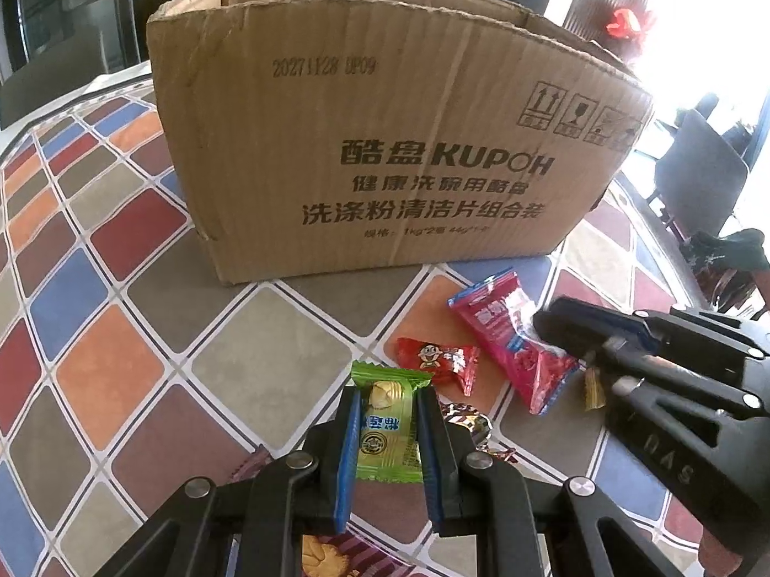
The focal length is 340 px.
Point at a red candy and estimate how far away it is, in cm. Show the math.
Position in the image: (448, 362)
Endpoints: (397, 361), (476, 371)
Size in the image = √((476 − 397)² + (371 − 361)²) = 80 px
Physical size ≈ 4.2 cm
Distance = focal length × physical size / size in the image = 340 × 4.2 / 80 = 17.9 cm
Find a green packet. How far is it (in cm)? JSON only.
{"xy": [387, 442], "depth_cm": 11.0}
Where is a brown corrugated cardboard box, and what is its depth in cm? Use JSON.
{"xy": [347, 121], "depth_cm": 10.6}
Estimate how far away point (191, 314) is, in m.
0.169
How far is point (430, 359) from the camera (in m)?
0.165
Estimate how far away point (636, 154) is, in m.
2.140
